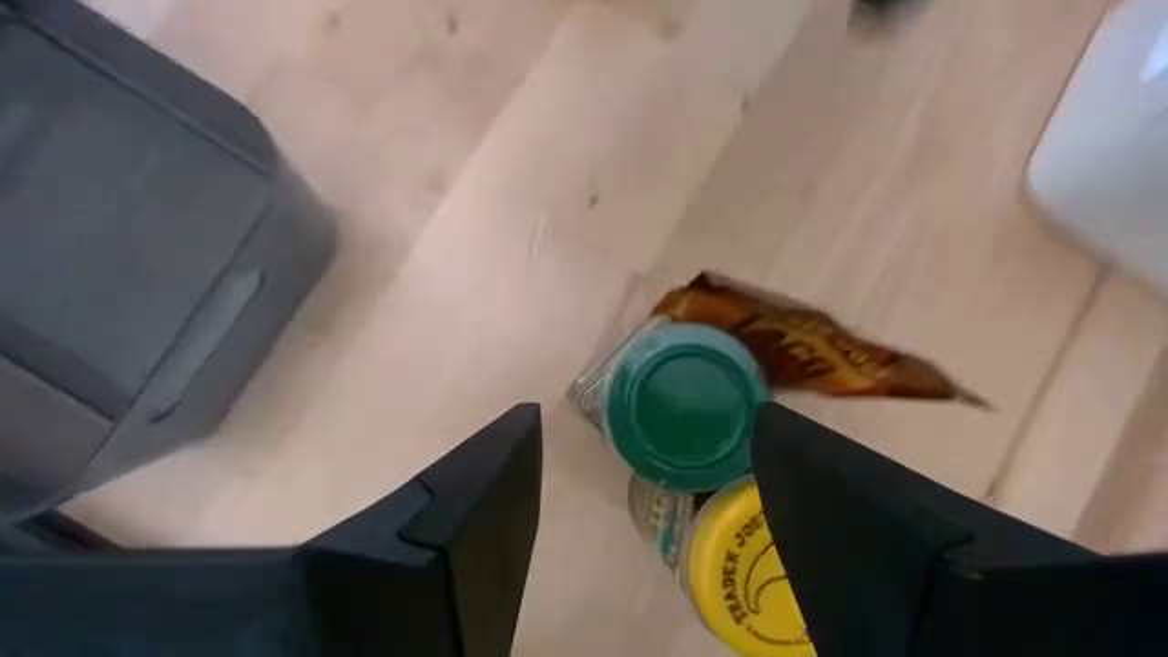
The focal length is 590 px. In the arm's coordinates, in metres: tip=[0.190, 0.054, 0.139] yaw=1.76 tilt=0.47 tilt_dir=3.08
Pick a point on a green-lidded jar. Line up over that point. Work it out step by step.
Green-lidded jar: pixel (679, 411)
Where the gripper would land: (607, 426)
Error right in the image ≈ 0.019 m
Error up in the image ≈ 0.003 m
Image right, in the arm's axes = (cos(yaw), sin(yaw)) = (cos(1.76), sin(1.76)) = (-0.188, 0.982)
Image up, in the arm's axes = (-sin(yaw), cos(yaw)) = (-0.982, -0.188)
Move = error right × image right + error up × image up = 0.019 × (-0.188, 0.982) + 0.003 × (-0.982, -0.188) = (-0.007, 0.018) m
Target = tip + move = (0.190, 0.054) + (-0.007, 0.018) = (0.183, 0.072) m
Distance to move = √((-0.007)² + 0.018²) = 0.019 m
Lined up already (within 0.02 m)? 0.019 < 0.02, so yes
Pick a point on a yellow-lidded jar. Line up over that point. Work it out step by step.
Yellow-lidded jar: pixel (749, 570)
Where the gripper would land: (607, 426)
Error right in the image ≈ 0.036 m
Error up in the image ≈ -0.037 m
Image right, in the arm's axes = (cos(yaw), sin(yaw)) = (cos(1.76), sin(1.76)) = (-0.188, 0.982)
Image up, in the arm's axes = (-sin(yaw), cos(yaw)) = (-0.982, -0.188)
Move = error right × image right + error up × image up = 0.036 × (-0.188, 0.982) + (-0.037) × (-0.982, -0.188) = (0.030, 0.042) m
Target = tip + move = (0.190, 0.054) + (0.030, 0.042) = (0.220, 0.096) m
Distance to move = √(0.030² + 0.042²) = 0.052 m
Lined up already (within 0.02 m)? 0.052 ≥ 0.02, so no
